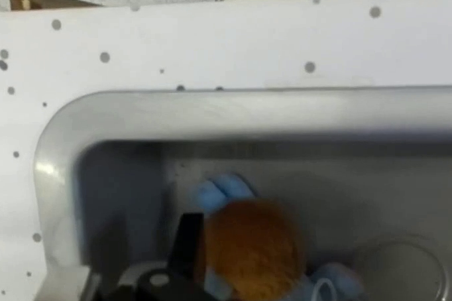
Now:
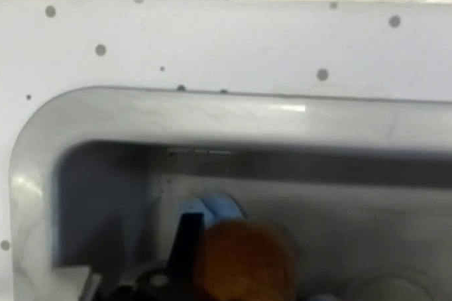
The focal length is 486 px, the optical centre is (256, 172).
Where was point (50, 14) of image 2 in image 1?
[56, 27]
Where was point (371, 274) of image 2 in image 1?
[379, 242]
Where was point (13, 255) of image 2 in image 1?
[44, 246]
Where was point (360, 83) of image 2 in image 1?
[346, 73]
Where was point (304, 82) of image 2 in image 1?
[293, 75]
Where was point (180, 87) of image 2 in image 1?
[179, 87]
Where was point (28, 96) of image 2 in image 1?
[44, 103]
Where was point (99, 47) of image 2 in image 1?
[103, 55]
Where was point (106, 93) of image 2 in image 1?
[113, 97]
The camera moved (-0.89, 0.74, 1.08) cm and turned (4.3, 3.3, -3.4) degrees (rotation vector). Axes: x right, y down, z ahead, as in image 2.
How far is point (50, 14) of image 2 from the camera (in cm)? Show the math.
Match in image 1: (56, 27)
Lens distortion: small
Corrected for the turn = (56, 27) rotated by (-4.3, -3.3, 3.4) degrees = (35, 50)
Parallax in y = 50 - 14 = 36 px
Pixels from centre = 50 - 172 = -122 px
Depth = (focal length * move down - pixels from centre * move ahead) / parallax = (486 * 0.74 - (-122) * 1.08) / 36 = (359.64 - (-131.76)) / 36 = 491.4 / 36 = 13.6 cm
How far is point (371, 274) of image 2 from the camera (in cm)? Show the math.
Match in image 1: (379, 242)
Lens distortion: small
Corrected for the turn = (379, 242) rotated by (-4.3, -3.3, 3.4) degrees = (346, 285)
Parallax in x = 346 - 371 = -25 px
Pixels from centre = 346 - 256 = 90 px
Depth = (focal length * move right - pixels from centre * move ahead) / parallax = (486 * (-0.89) - 90 * 1.08) / (-25) = (-432.54 - 97.2) / (-25) = -529.74 / (-25) = 21.2 cm
